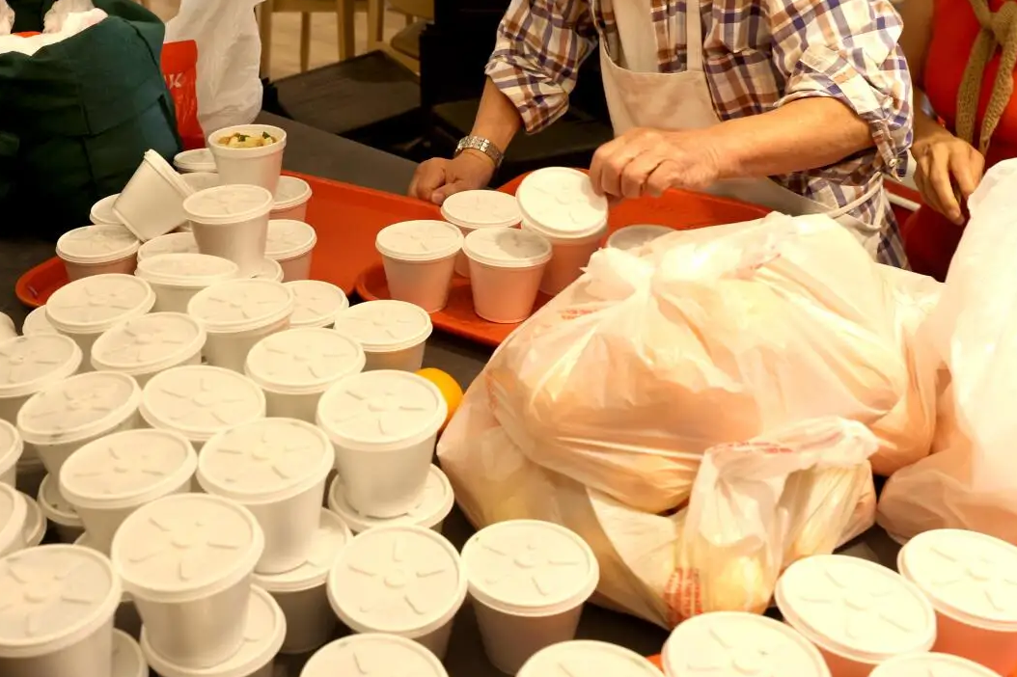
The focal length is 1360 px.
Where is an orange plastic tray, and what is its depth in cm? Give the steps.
Pixel: (325, 216)
Opposite edges: (13, 289), (437, 208)
Span in pixels = √((437 − 13)² + (289 − 208)²) = 432 px
Real span ≈ 45.5 cm
Distance = focal length × real span ÷ span in pixels = 1360 × 45.5 ÷ 432 = 143.2 cm
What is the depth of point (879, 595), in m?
0.83
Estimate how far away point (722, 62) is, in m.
1.39
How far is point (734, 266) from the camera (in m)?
0.94
